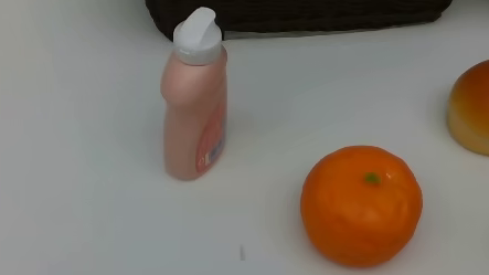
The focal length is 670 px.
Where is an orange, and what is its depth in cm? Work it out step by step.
Position in the image: (361, 194)
Opposite edges: (333, 260), (387, 152)
Size in pixels = sqrt((387 - 333)^2 + (260 - 152)^2) = 121 px
Physical size ≈ 7.3 cm
Distance = focal length * physical size / size in pixels = 670 * 7.3 / 121 = 40.4 cm
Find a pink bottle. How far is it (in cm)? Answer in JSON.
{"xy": [194, 81], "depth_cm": 38.9}
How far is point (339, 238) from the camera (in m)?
0.388
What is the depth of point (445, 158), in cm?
47.0
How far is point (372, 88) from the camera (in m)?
0.506
